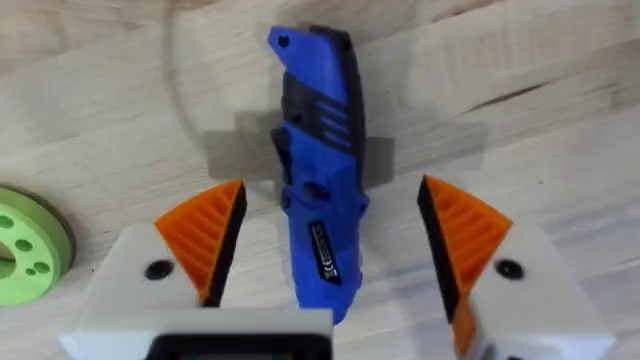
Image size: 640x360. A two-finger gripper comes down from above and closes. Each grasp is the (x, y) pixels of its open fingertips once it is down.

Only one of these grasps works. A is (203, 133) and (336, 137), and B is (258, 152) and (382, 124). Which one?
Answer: B

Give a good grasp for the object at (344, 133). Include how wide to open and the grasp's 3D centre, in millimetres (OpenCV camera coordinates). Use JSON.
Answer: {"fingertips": [[263, 182], [378, 170]], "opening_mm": 76, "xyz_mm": [-2, 1, 240]}

